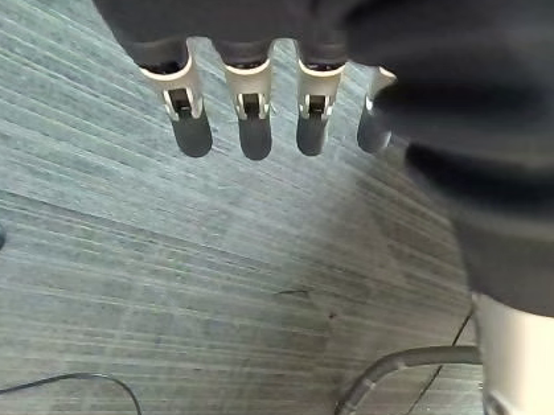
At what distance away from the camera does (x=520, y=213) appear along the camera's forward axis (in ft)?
0.205

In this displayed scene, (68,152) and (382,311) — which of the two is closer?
(68,152)

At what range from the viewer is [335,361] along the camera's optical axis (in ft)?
3.478

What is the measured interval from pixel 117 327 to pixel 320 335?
18.85 inches

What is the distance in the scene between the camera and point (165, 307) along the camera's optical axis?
0.758 meters

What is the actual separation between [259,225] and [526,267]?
725 mm

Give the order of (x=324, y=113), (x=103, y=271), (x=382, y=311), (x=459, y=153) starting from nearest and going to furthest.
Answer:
(x=459, y=153) → (x=324, y=113) → (x=103, y=271) → (x=382, y=311)

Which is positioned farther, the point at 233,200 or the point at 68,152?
the point at 233,200

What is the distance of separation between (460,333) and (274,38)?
1.445 m

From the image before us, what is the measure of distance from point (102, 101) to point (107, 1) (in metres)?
0.551

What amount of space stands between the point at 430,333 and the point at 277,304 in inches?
24.90

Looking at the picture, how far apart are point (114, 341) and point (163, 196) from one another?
0.275 meters

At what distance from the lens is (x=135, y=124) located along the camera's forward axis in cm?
61.4

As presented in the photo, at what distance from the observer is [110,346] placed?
735mm

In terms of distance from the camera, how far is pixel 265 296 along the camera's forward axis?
863mm

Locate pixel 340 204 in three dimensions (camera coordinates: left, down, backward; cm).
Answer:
(-14.3, -0.8, -87.1)

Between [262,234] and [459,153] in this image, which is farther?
[262,234]

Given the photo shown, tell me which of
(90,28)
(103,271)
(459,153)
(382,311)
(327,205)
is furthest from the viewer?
(382,311)

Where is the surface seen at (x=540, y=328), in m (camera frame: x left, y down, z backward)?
(-0.055, 0.025, -0.079)

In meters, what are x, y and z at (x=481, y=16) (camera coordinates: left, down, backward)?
(-0.026, -0.024, -0.048)

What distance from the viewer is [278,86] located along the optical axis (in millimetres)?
699

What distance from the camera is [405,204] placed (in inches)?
38.27

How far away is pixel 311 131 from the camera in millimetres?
205
